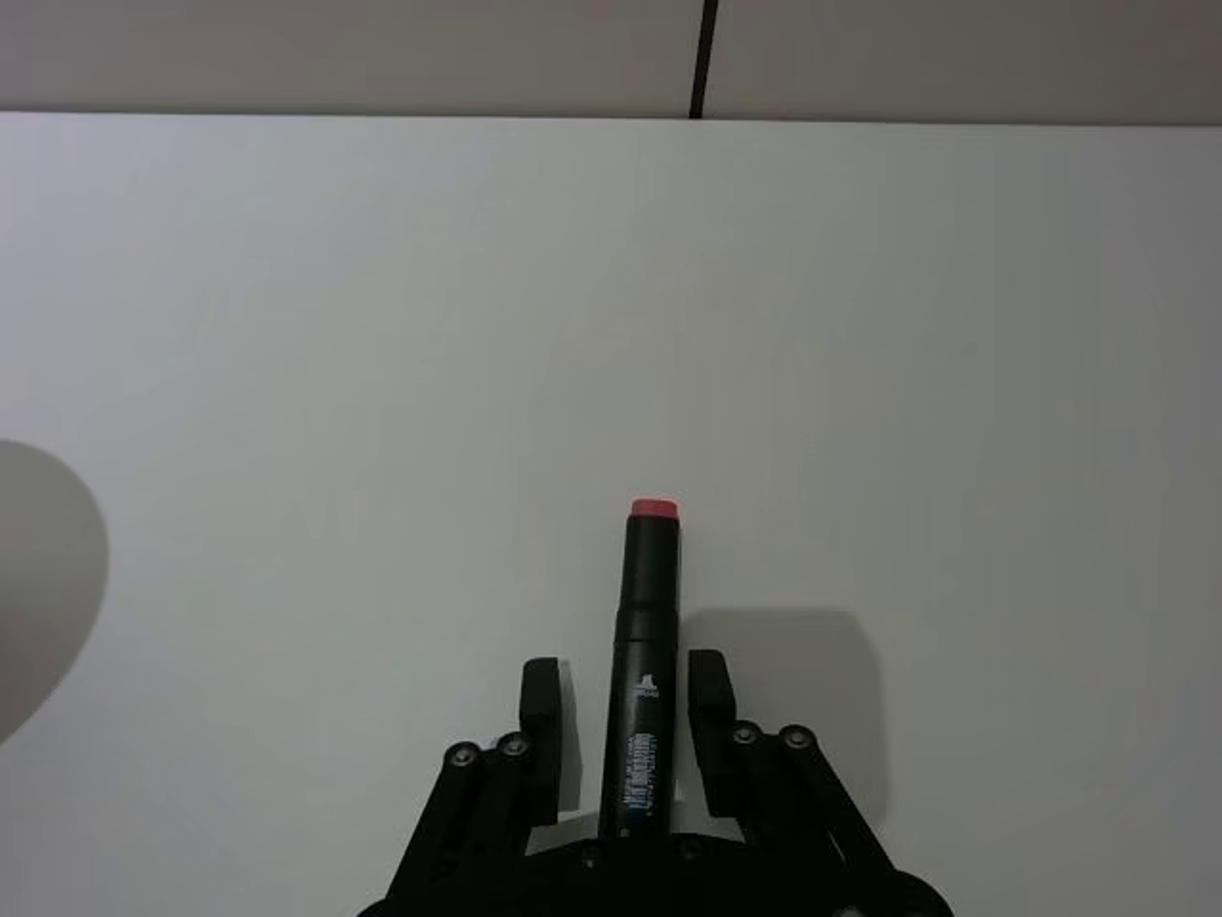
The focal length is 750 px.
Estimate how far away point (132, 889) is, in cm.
17.0
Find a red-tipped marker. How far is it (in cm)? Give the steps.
Position in the image: (646, 612)
Opposite edges: (613, 667), (676, 672)
Size in pixels = √((676 - 613)² + (672 - 667)²) = 63 px
Real size ≈ 1.4 cm
Depth = focal length · real size / size in pixels = 750 · 1.4 / 63 = 16.7 cm
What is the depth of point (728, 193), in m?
0.239
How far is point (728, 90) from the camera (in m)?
0.254
